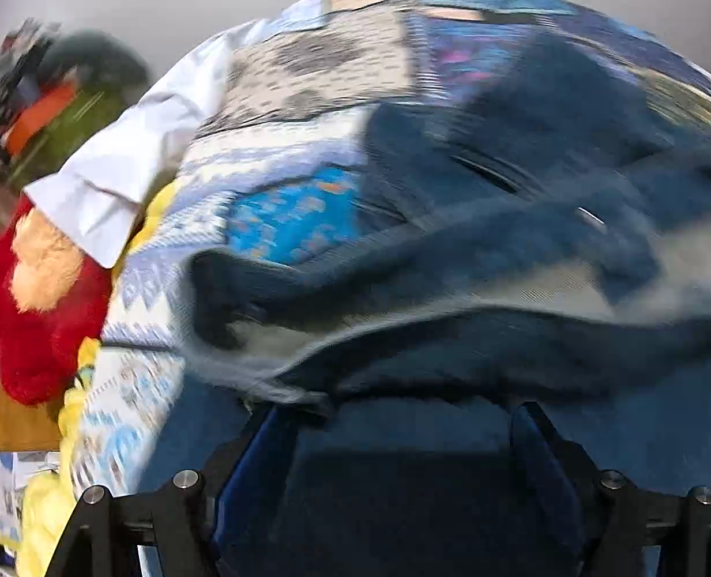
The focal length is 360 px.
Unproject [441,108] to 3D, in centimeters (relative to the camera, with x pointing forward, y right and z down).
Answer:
(17.6, 4.5, -10.2)

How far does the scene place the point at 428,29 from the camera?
35.3 cm

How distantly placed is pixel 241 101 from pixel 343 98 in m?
0.123

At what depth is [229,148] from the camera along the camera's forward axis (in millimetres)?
295

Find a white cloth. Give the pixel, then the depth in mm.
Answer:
(127, 162), 334 mm

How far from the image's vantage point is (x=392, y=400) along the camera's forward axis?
0.412 feet

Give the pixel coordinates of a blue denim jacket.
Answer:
[512, 203]

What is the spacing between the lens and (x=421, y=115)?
178 mm

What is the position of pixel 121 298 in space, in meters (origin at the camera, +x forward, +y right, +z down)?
(0.203, -0.161, 0.003)

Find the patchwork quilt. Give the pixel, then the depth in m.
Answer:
(305, 87), 0.329 m

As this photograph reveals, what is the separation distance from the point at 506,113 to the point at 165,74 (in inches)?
24.05

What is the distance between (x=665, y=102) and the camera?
164 mm

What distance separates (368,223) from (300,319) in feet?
0.262

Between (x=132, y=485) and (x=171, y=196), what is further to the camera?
(x=171, y=196)

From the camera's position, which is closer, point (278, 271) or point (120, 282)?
point (278, 271)

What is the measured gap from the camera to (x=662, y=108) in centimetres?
16.2

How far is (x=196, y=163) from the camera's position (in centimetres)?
29.3

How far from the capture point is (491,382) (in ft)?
0.380

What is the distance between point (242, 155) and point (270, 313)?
0.697 feet

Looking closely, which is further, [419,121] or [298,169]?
[298,169]
